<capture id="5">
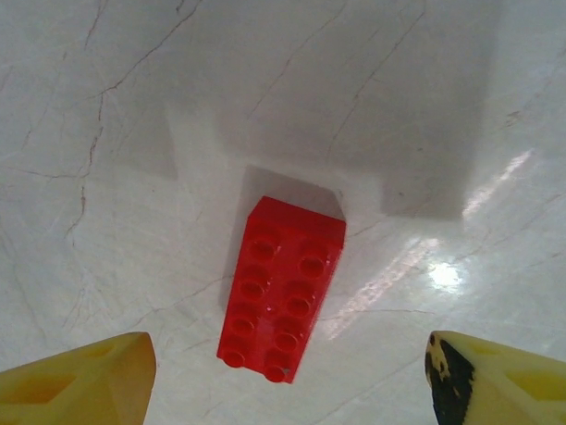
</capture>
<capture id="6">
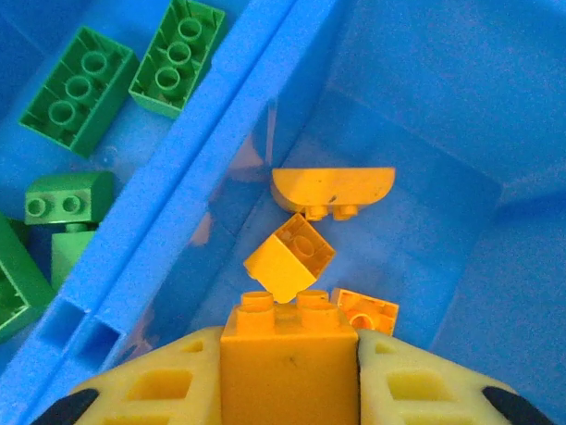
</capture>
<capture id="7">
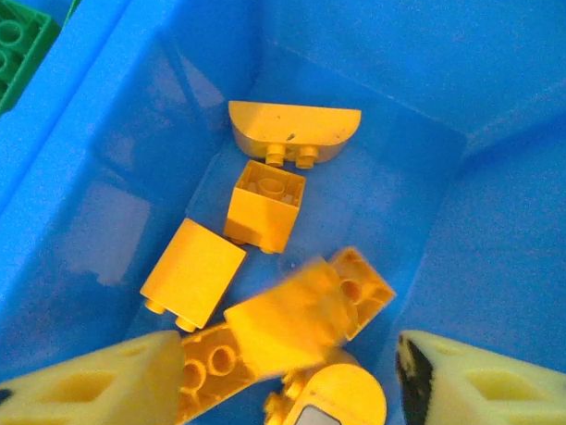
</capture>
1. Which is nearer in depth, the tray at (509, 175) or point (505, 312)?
Point (505, 312), it seems.
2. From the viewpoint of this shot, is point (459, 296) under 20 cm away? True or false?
true
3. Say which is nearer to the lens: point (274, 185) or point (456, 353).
point (456, 353)
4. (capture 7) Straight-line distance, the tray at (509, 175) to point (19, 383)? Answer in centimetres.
I'd say 17.9 cm.
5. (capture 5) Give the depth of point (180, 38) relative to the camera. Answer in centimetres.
I'd say 11.6 cm.
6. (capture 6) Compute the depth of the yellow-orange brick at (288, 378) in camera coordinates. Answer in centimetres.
About 7.8 cm.
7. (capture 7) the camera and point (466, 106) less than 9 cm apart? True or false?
false
